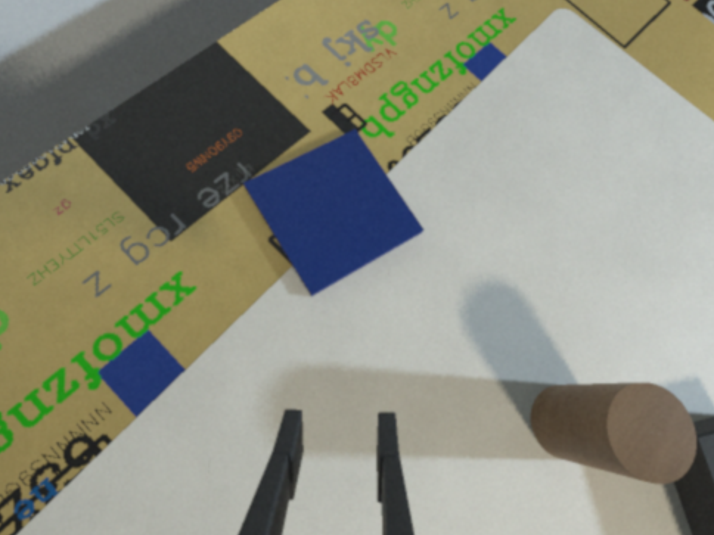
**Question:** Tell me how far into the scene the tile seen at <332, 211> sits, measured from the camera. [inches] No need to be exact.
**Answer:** 11 inches

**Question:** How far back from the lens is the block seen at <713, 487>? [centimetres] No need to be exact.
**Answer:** 23 centimetres

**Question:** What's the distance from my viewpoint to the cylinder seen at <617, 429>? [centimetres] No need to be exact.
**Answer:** 19 centimetres

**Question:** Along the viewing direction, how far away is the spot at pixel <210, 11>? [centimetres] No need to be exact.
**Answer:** 50 centimetres

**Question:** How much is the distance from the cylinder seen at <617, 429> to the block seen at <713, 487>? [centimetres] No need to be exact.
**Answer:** 10 centimetres

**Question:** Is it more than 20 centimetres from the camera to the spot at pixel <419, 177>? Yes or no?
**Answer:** Yes

